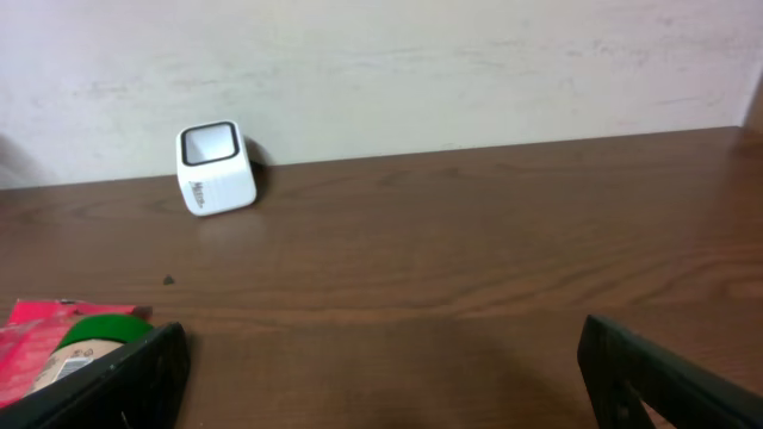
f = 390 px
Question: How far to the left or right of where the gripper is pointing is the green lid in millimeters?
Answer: Maybe 169 mm to the left.

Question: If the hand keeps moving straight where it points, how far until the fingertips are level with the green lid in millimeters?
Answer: The green lid: 124 mm.

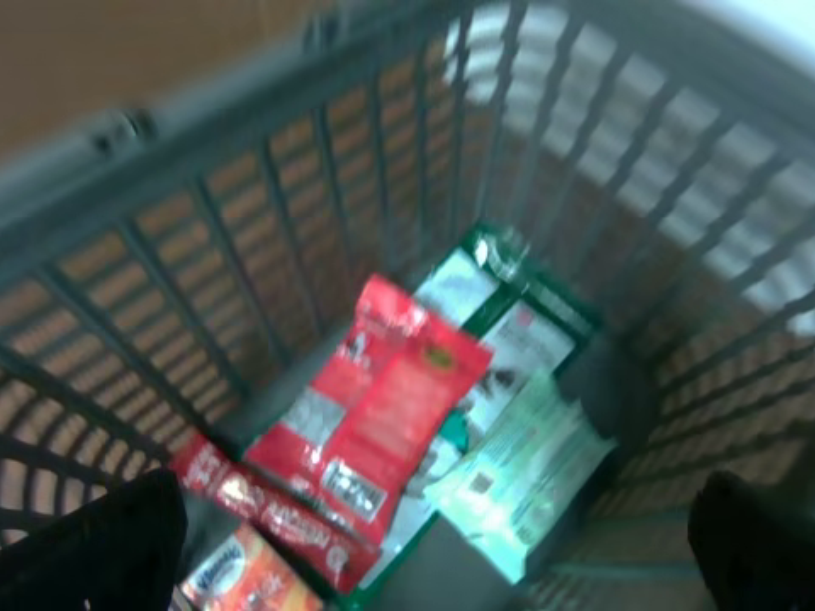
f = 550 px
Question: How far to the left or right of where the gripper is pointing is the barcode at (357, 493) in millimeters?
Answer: Maybe 52 mm to the left.

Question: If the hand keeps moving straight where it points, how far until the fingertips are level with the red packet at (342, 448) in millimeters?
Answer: The red packet at (342, 448): 222 mm.

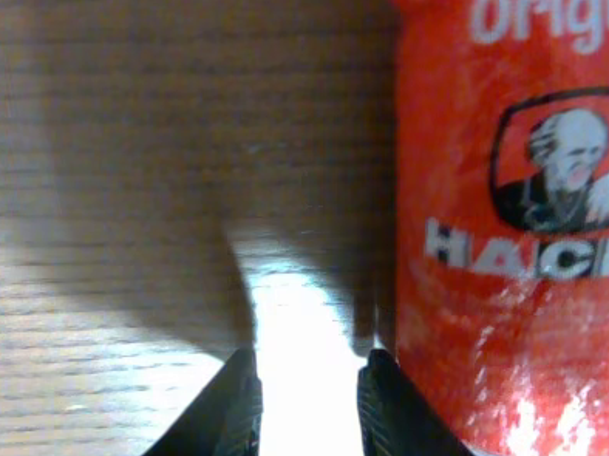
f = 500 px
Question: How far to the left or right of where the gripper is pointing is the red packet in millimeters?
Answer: Maybe 31 mm to the right.

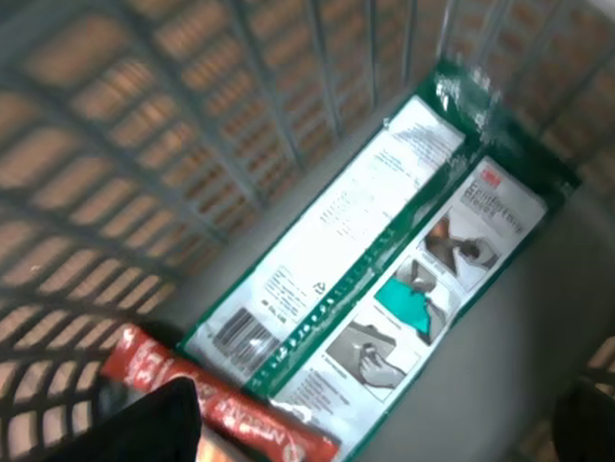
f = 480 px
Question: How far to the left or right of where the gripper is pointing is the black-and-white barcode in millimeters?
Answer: Maybe 86 mm to the left.

